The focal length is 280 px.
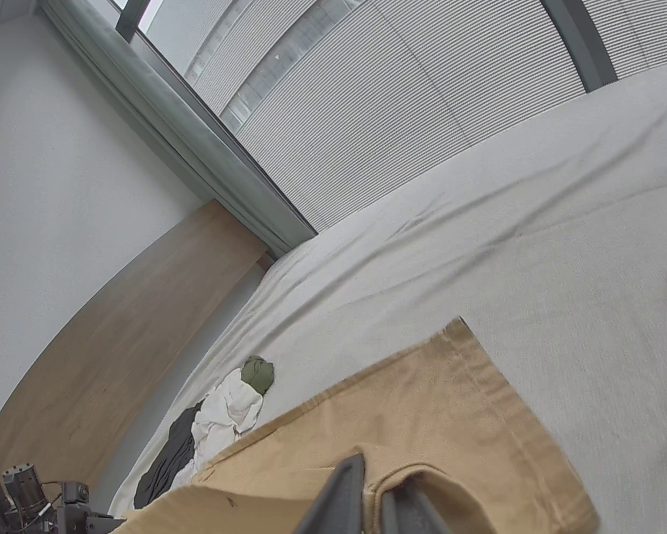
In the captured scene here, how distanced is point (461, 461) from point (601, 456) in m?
0.098

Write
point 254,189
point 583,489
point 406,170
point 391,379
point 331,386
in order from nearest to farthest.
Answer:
point 583,489, point 391,379, point 331,386, point 406,170, point 254,189

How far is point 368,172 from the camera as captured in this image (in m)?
1.143

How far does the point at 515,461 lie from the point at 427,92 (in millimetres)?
1087

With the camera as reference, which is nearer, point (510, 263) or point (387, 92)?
point (510, 263)

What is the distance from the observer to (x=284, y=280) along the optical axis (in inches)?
40.54

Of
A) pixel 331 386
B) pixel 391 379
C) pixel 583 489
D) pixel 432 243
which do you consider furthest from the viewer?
pixel 432 243

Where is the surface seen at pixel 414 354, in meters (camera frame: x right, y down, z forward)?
(0.091, 0.097, 0.293)

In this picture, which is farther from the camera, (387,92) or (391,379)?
(387,92)

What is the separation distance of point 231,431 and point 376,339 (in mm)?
295

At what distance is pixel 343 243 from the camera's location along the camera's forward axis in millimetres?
875

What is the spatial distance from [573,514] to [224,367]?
81.1 cm

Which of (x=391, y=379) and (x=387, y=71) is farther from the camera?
(x=387, y=71)

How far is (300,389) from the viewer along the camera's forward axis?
1.336 feet

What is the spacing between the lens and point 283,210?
132.9 cm

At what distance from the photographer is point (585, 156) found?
0.344 m

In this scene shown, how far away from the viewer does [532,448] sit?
0.431 feet

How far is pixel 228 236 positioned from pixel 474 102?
1.197 meters

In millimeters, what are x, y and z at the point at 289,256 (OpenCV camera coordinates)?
(-208, -53, 1340)

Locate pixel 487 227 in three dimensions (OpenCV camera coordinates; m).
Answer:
(0.231, -0.067, 0.386)

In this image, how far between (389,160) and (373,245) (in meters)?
0.567

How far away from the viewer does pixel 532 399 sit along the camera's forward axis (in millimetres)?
162

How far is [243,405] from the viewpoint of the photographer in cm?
44.7
